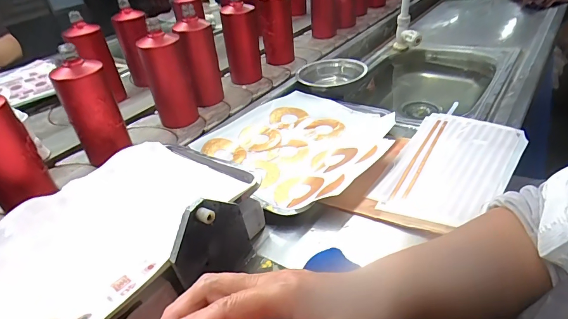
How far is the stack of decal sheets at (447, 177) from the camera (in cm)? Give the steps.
Endpoints: (367, 196), (527, 140)
Physical size ≈ 27.1 cm
Size in pixels = √((527 - 367)² + (196 - 140)²) = 170 px
Focal length ≈ 360 px
Depth = focal length × physical size / size in pixels = 360 × 27.1 / 170 = 57.4 cm
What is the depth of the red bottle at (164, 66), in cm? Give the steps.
Endpoints: (151, 17), (185, 127)
Physical size ≈ 23.8 cm
Size in pixels = √((185 - 151)² + (127 - 17)²) = 115 px
Depth = focal length × physical size / size in pixels = 360 × 23.8 / 115 = 74.5 cm
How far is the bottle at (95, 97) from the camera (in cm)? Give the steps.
Endpoints: (62, 44), (112, 156)
Physical size ≈ 21.9 cm
Size in pixels = √((112 - 62)² + (156 - 44)²) = 123 px
Depth = focal length × physical size / size in pixels = 360 × 21.9 / 123 = 64.1 cm
